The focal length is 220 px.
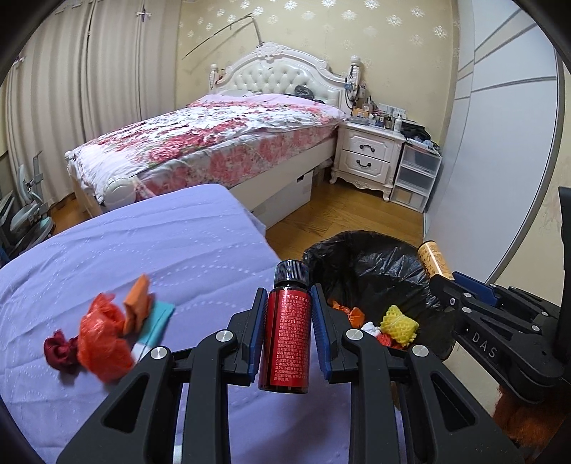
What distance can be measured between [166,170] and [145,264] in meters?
0.44

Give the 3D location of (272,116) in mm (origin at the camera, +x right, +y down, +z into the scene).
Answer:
(-90, -681, 1069)

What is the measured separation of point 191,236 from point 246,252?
0.252 ft

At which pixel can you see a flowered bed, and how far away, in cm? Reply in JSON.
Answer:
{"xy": [221, 142], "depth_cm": 70.4}

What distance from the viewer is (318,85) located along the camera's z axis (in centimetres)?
168.6

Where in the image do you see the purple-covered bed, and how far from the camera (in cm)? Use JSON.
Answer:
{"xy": [143, 256], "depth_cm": 21.8}

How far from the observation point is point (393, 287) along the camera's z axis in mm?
365

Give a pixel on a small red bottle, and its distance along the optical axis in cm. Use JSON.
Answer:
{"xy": [287, 336], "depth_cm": 9.3}

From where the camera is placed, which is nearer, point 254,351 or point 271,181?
point 254,351

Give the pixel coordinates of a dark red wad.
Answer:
(59, 352)

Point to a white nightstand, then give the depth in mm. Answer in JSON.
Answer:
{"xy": [371, 156], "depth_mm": 1531}

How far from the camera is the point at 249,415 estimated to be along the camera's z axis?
0.362 ft

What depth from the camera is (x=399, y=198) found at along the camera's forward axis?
1.64 meters

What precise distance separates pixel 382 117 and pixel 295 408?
2.02 metres

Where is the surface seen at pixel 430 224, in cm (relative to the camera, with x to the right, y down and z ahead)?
(98.0, -10.8, 128.7)

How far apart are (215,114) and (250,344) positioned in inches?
61.47

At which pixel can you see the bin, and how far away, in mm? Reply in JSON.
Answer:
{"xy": [375, 271], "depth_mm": 387}

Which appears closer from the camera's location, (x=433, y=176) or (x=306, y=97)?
(x=433, y=176)

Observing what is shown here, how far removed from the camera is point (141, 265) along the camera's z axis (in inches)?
8.17

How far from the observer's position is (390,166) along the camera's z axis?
149.9cm

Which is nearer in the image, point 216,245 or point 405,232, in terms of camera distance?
point 216,245

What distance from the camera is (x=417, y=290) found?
0.33 meters

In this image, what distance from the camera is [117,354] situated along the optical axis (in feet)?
0.33
